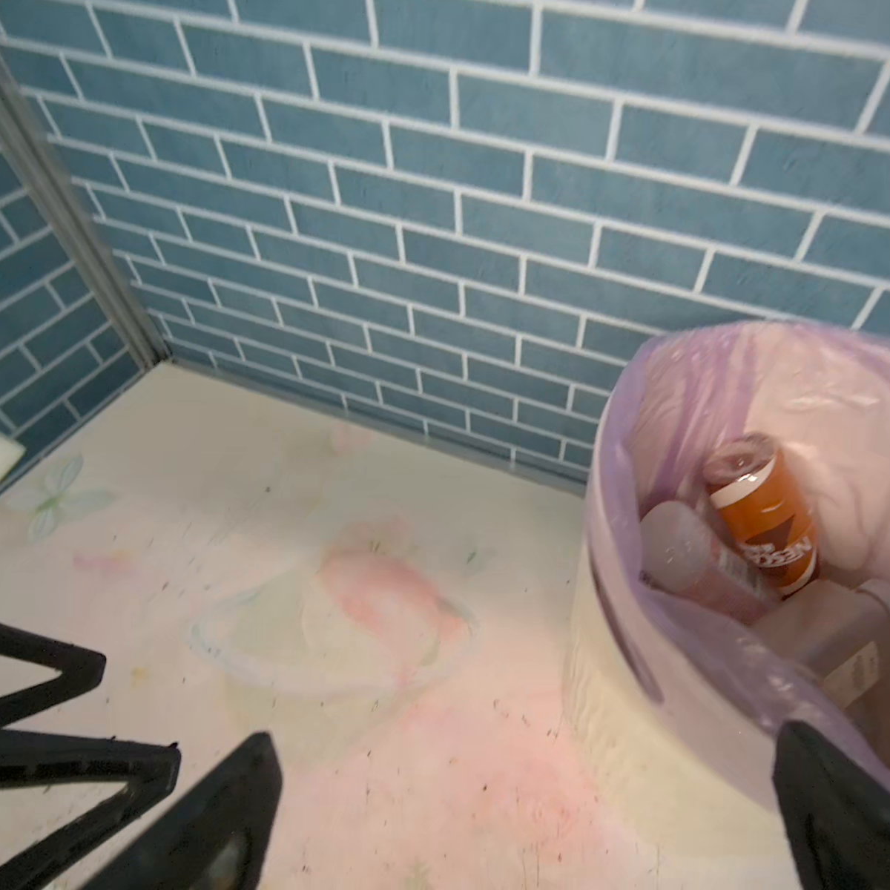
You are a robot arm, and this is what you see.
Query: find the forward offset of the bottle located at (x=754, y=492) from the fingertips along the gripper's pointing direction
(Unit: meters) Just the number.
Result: 0.246
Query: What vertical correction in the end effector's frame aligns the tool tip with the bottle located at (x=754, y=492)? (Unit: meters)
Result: down by 0.088
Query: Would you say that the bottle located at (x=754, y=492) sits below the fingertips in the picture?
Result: no
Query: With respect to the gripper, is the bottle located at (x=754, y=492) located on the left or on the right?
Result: right
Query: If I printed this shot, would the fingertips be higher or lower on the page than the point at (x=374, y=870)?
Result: higher
